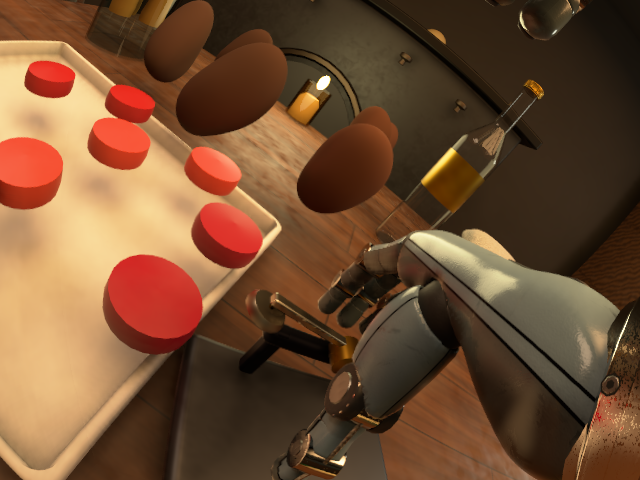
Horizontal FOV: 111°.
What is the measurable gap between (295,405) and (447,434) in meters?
0.246

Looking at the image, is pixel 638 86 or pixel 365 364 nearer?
pixel 365 364

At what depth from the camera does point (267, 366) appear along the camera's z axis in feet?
0.791

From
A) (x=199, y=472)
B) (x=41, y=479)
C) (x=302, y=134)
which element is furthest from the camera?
(x=302, y=134)

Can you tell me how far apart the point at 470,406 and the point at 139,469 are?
457 millimetres

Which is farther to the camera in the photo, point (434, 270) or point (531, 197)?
point (531, 197)

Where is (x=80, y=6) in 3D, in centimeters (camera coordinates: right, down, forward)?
(-71.3, -69.5, 62.7)

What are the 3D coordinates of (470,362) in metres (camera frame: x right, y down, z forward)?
(0.037, 0.030, 0.072)

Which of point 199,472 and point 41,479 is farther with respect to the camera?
point 199,472

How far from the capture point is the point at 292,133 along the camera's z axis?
0.868m

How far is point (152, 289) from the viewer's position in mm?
158

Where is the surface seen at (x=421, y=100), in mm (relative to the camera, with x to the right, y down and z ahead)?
(401, -550, 1188)

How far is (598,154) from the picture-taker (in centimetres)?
165.0

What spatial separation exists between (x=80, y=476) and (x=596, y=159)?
2.641 metres

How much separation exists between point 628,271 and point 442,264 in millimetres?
2173

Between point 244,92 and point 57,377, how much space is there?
0.306 meters

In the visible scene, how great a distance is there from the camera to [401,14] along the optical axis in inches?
40.40

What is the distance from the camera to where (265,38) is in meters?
0.570

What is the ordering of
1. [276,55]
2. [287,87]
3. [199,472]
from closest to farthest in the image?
[199,472]
[276,55]
[287,87]

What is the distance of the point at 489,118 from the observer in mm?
1153

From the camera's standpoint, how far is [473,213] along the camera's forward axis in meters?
2.025

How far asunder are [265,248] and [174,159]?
172 millimetres

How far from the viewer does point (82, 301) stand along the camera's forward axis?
0.626ft
